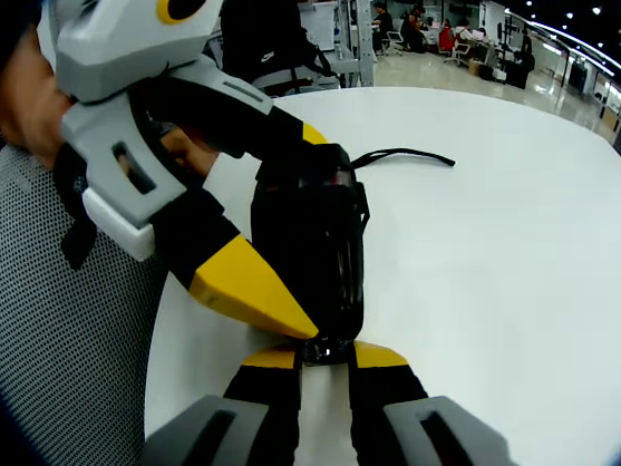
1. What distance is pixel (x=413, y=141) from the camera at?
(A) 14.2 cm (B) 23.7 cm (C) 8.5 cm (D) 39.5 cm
B
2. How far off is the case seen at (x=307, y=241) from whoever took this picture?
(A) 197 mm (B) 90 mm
B
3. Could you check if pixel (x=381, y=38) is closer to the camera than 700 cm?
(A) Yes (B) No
A
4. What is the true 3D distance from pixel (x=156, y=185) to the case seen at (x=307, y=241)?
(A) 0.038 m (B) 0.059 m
B
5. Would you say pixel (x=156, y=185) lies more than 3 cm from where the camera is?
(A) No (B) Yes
B
